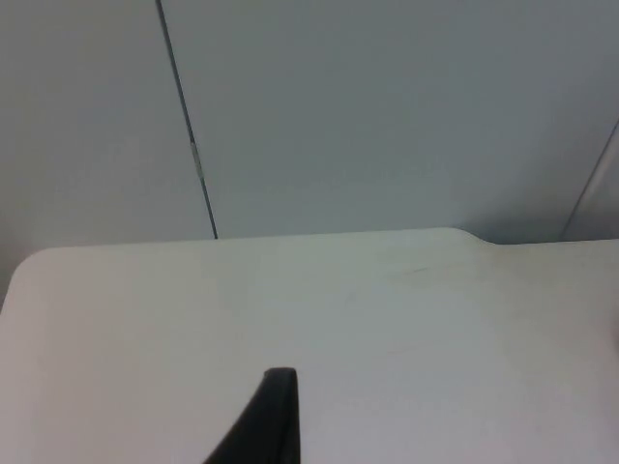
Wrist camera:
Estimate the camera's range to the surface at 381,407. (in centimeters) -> 53.6 cm.
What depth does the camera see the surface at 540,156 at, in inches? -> 22.8 in.
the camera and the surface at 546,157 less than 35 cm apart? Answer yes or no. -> No.
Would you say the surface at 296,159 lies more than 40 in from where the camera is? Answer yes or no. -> No.
